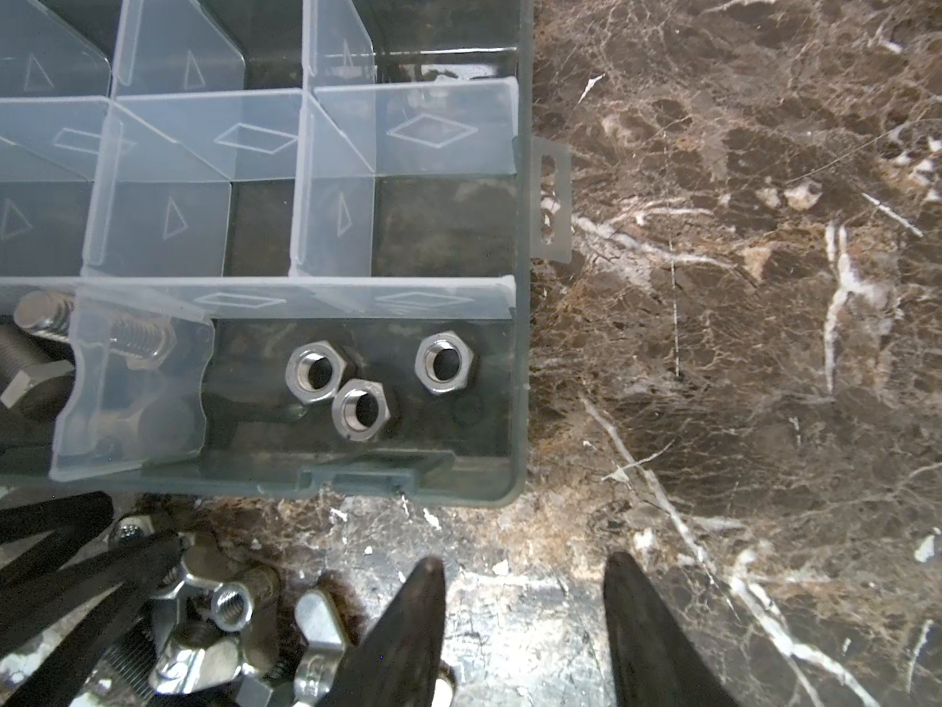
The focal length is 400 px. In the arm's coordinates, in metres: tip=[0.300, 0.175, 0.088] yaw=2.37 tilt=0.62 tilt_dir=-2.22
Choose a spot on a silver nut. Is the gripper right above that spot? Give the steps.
Silver nut: at (445, 357)
Going straight down, the gripper lands at: (537, 503)
Gap right in the picture ≈ -0.041 m
Gap up in the picture ≈ 0.059 m
Picture right, in the arm's axes = (cos(yaw), sin(yaw)) = (cos(2.37), sin(2.37)) = (-0.717, 0.697)
Picture up, in the arm's axes = (-sin(yaw), cos(yaw)) = (-0.697, -0.717)
Move = gap right × picture right + gap up × picture up = -0.041 × (-0.717, 0.697) + 0.059 × (-0.697, -0.717) = (-0.012, -0.071) m
New position = tip + move = (0.300, 0.175) + (-0.012, -0.071) = (0.288, 0.104) m
Length of the move = √((-0.012)² + (-0.071)²) = 0.072 m
Lined up (within 0.02 m)? 0.072 ≥ 0.02, so no
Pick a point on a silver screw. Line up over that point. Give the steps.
Silver screw: at (143, 342)
Going straight down, the gripper lands at: (537, 503)
Gap right in the picture ≈ -0.148 m
Gap up in the picture ≈ 0.061 m
Picture right, in the arm's axes = (cos(yaw), sin(yaw)) = (cos(2.37), sin(2.37)) = (-0.717, 0.697)
Picture up, in the arm's axes = (-sin(yaw), cos(yaw)) = (-0.697, -0.717)
Move = gap right × picture right + gap up × picture up = -0.148 × (-0.717, 0.697) + 0.061 × (-0.697, -0.717) = (0.064, -0.147) m
New position = tip + move = (0.300, 0.175) + (0.064, -0.147) = (0.364, 0.028) m
Length of the move = √(0.064² + (-0.147)²) = 0.160 m
Lined up before the move (within 0.02 m)? 0.160 ≥ 0.02, so no
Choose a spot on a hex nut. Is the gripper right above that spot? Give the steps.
Hex nut: at (351, 413)
Going straight down, the gripper lands at: (537, 503)
Gap right in the picture ≈ -0.080 m
Gap up in the picture ≈ 0.035 m
Picture right, in the arm's axes = (cos(yaw), sin(yaw)) = (cos(2.37), sin(2.37)) = (-0.717, 0.697)
Picture up, in the arm's axes = (-sin(yaw), cos(yaw)) = (-0.697, -0.717)
Move = gap right × picture right + gap up × picture up = -0.080 × (-0.717, 0.697) + 0.035 × (-0.697, -0.717) = (0.033, -0.081) m
New position = tip + move = (0.300, 0.175) + (0.033, -0.081) = (0.333, 0.094) m
Length of the move = √(0.033² + (-0.081)²) = 0.087 m
Lined up (within 0.02 m)? 0.087 ≥ 0.02, so no
